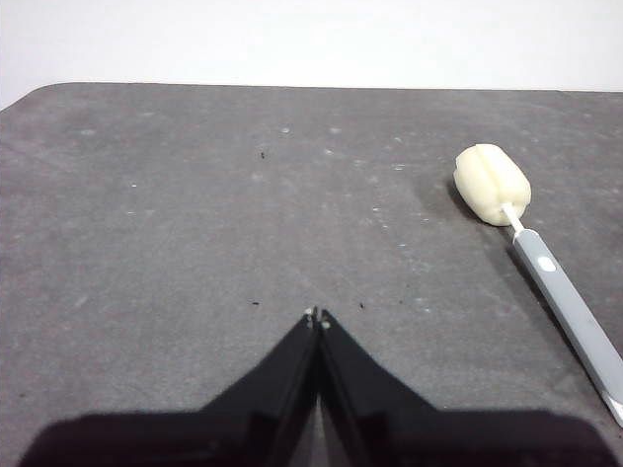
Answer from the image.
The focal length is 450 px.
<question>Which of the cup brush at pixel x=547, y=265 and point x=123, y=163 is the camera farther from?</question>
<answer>point x=123, y=163</answer>
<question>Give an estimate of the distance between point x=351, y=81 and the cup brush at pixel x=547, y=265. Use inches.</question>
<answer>19.7</answer>
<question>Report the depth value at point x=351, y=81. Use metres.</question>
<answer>0.732</answer>
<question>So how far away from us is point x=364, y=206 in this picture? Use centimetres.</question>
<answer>42.3</answer>
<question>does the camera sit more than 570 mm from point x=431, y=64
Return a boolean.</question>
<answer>true</answer>
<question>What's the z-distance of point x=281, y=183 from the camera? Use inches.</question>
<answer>18.0</answer>
